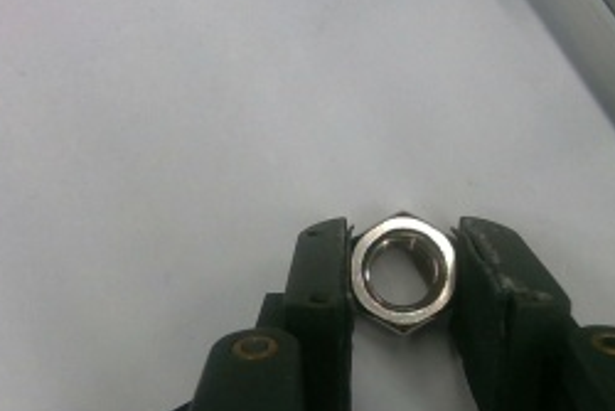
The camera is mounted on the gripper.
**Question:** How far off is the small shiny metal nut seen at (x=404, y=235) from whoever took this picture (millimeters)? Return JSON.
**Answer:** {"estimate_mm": 96}

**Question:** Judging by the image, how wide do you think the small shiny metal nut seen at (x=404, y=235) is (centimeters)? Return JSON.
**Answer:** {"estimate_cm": 1.9}

